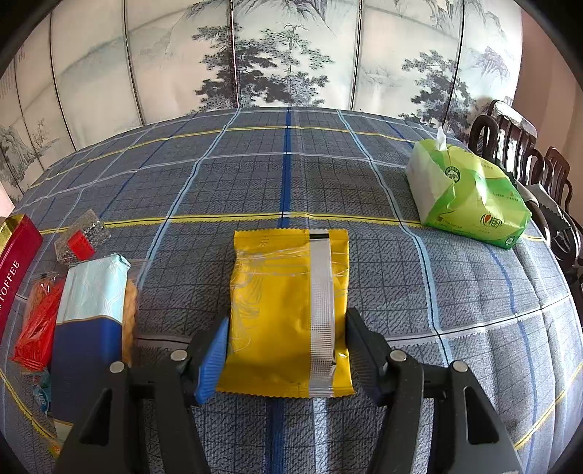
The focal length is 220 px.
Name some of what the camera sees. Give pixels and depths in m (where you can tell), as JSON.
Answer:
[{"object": "orange-red packet", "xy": [36, 321]}, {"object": "red label", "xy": [81, 241]}, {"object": "green tissue pack", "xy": [470, 197], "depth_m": 0.138}, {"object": "red tin marked TOFFEE", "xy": [15, 263]}]

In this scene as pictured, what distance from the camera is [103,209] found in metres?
0.196

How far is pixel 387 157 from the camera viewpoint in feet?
0.855

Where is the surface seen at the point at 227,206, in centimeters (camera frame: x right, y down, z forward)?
(-5.2, -4.1, 18.9)

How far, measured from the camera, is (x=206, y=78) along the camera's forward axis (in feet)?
2.128

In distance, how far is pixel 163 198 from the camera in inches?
7.87

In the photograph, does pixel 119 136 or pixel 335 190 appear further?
pixel 119 136

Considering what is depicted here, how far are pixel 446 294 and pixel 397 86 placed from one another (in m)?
1.020

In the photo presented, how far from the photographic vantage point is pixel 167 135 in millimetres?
328

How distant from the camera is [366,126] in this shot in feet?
1.120

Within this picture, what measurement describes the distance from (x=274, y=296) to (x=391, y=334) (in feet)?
0.234

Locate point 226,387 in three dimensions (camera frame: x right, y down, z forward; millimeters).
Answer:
(-30, 67, 94)

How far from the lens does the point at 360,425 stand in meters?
0.082

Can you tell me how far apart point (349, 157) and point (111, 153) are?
0.449 meters

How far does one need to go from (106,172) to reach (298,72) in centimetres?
78.8

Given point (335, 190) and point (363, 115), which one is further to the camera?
point (363, 115)

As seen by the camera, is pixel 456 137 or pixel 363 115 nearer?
pixel 363 115

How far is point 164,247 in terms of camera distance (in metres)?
0.159
